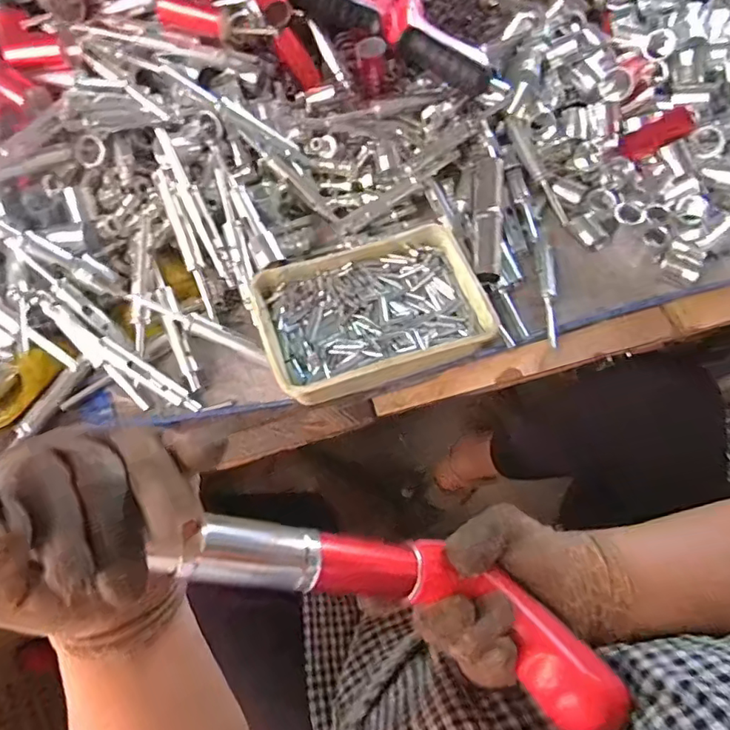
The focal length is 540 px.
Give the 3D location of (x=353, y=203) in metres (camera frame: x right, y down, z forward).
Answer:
(-0.013, -0.176, 0.590)

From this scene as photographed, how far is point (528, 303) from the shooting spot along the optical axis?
0.524 m

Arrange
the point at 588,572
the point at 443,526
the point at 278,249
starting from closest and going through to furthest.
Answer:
the point at 588,572, the point at 278,249, the point at 443,526

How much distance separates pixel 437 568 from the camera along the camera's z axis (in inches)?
11.90

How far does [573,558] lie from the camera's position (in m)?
0.331

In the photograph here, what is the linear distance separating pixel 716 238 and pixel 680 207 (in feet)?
0.153

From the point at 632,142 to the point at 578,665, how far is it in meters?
0.505

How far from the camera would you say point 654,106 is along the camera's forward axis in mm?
572

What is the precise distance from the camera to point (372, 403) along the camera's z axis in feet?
1.599

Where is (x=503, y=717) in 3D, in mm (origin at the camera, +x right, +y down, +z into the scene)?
(77, 197, 302)

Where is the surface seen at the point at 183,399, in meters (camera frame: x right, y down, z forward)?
(-0.161, 0.030, 0.479)

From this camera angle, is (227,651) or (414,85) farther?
(227,651)

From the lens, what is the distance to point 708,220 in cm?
51.8

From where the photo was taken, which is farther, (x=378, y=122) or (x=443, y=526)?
(x=443, y=526)

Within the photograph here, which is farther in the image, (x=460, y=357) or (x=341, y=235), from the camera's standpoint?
(x=341, y=235)

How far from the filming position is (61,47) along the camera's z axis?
19.61 inches

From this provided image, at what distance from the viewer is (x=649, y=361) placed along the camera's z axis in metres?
0.685

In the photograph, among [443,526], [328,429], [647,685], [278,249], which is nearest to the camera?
[647,685]

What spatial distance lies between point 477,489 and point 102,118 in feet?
2.492

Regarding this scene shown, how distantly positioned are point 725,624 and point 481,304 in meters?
0.294

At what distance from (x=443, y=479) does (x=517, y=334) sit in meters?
0.495

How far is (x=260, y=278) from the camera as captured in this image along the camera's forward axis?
0.508 m

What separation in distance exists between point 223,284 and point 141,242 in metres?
0.082
